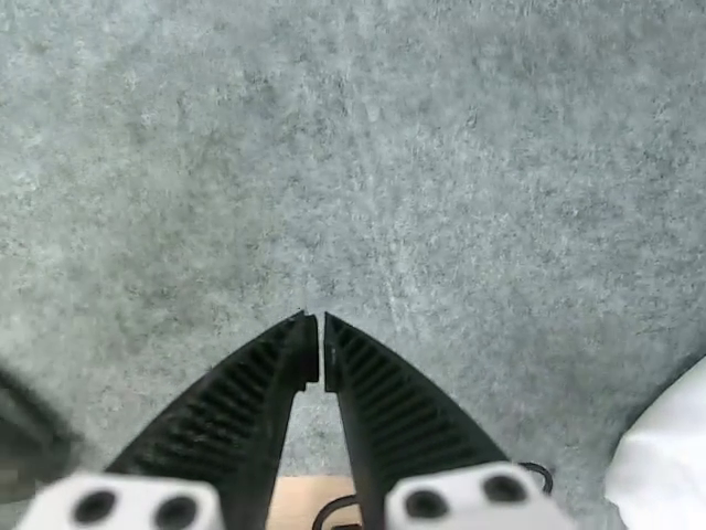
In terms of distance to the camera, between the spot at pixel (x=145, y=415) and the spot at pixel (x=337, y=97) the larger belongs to the spot at pixel (x=145, y=415).
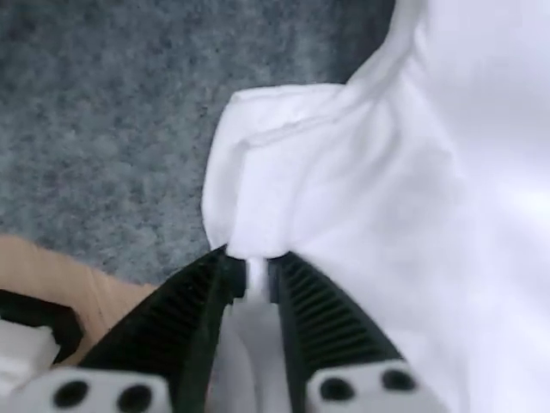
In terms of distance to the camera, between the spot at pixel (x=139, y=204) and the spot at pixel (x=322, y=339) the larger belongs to the spot at pixel (x=139, y=204).
